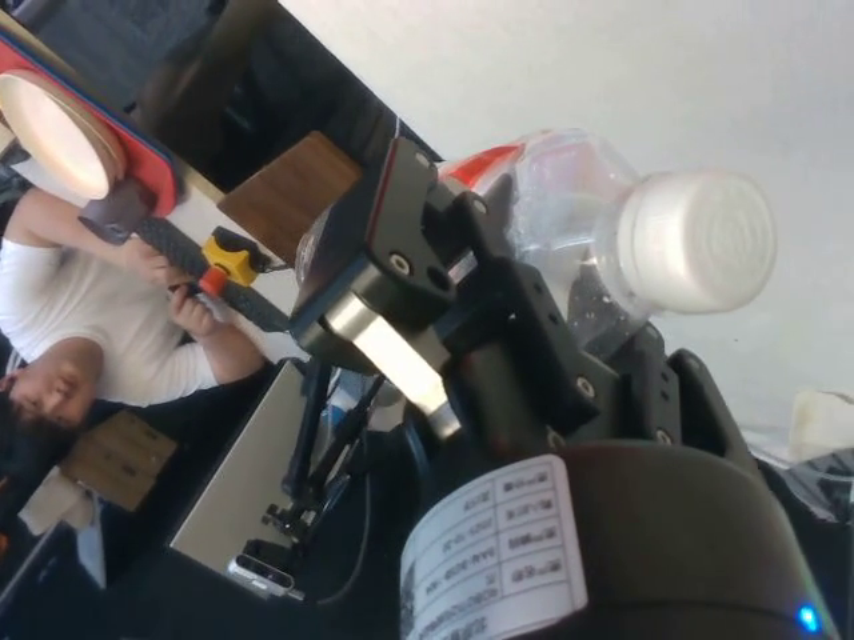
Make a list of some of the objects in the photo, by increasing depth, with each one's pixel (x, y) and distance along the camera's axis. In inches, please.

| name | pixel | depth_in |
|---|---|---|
| brown wooden block | [278, 204] | 45.4 |
| beige bowl | [66, 139] | 49.7 |
| red tray | [148, 163] | 50.2 |
| grey flat panel | [228, 512] | 56.4 |
| cardboard box | [122, 459] | 138.5 |

